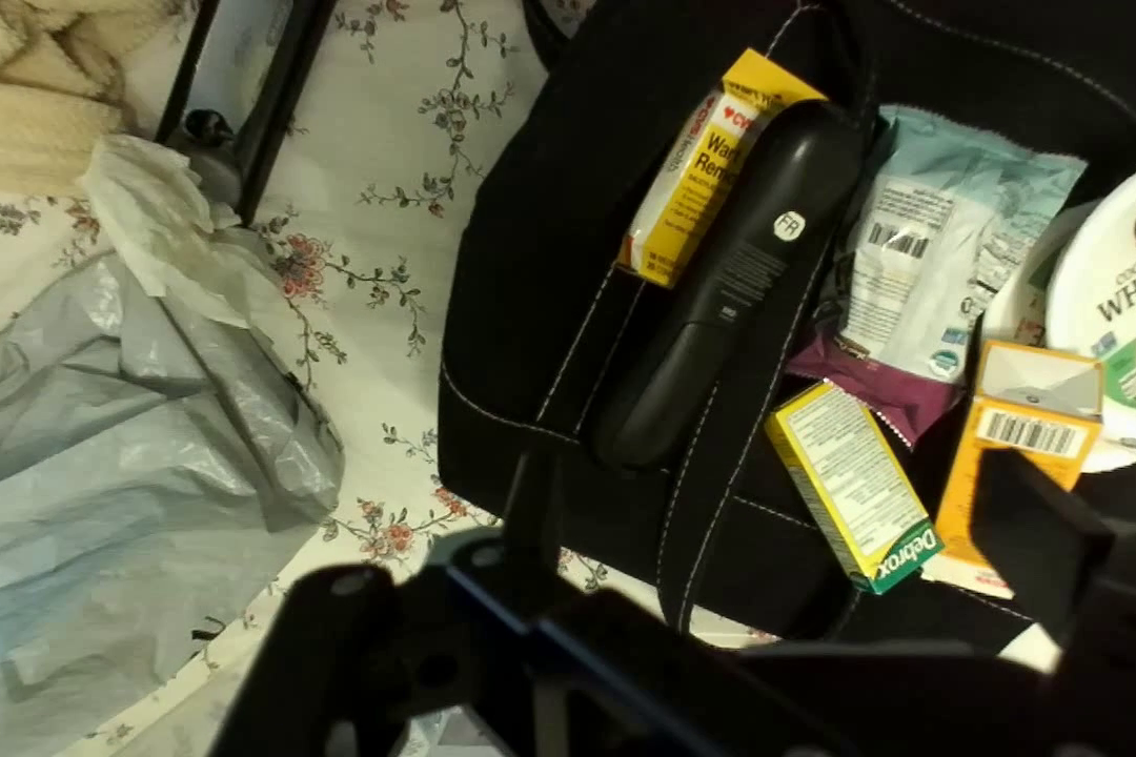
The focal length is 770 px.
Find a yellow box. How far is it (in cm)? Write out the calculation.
Pixel: (690, 178)
Edges: (626, 267), (787, 72)
Apparent size = sqrt((787 - 626)^2 + (267 - 72)^2) = 253 px
True size ≈ 11.7 cm
Depth = focal length * true size / apparent size = 770 * 11.7 / 253 = 35.6 cm
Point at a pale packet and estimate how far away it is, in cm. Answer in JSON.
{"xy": [927, 242], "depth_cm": 32.8}
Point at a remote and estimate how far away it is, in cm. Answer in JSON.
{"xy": [732, 274], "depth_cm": 33.8}
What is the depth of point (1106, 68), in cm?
35.9
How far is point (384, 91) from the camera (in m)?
0.431
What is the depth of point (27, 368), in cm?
43.6
